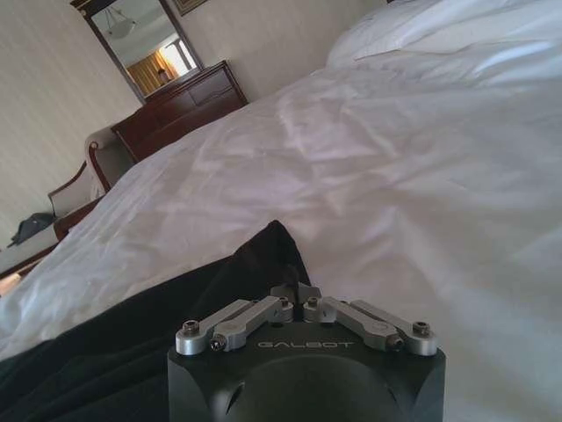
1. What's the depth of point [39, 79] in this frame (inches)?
The camera is 126.0 inches from point [39, 79].
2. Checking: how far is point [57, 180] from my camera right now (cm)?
357.2 centimeters, roughly.
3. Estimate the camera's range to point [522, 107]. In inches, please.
Roughly 13.6 inches from the viewpoint.
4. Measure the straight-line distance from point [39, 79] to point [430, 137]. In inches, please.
Best guess: 152.4 inches.
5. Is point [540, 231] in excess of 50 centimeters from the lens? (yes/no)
No
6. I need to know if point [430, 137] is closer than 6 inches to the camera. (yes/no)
No
